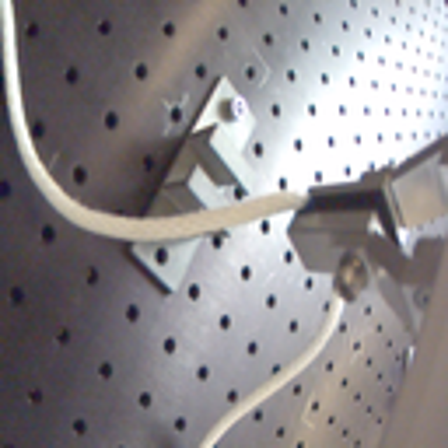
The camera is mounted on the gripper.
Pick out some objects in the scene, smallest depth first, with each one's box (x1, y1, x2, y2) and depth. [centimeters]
- white cable: [0, 0, 304, 242], 12.7 cm
- metal bracket: [130, 77, 256, 290], 17.4 cm

